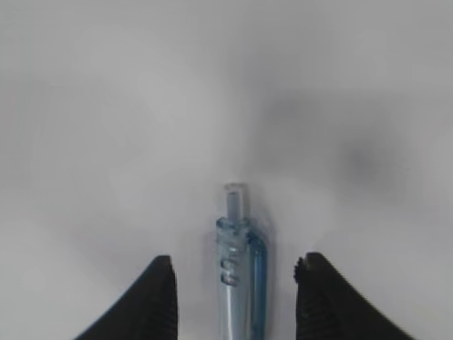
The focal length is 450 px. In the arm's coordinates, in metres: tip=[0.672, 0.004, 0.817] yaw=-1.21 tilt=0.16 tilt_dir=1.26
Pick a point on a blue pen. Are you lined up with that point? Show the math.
Blue pen: pixel (241, 252)
Spot straight below the gripper: (239, 243)
Gap right in the picture ≈ 0.001 m
Gap up in the picture ≈ -0.003 m
Picture right, in the arm's axes = (cos(yaw), sin(yaw)) = (cos(-1.21), sin(-1.21)) = (0.353, -0.936)
Picture up, in the arm's axes = (-sin(yaw), cos(yaw)) = (0.936, 0.353)
Move = gap right × picture right + gap up × picture up = 0.001 × (0.353, -0.936) + (-0.003) × (0.936, 0.353) = (-0.002, -0.002) m
New position = tip + move = (0.672, 0.004) + (-0.002, -0.002) = (0.670, 0.002) m
Distance to move = √((-0.002)² + (-0.002)²) = 0.003 m
Lined up (within 0.02 m)? 0.003 < 0.02, so yes
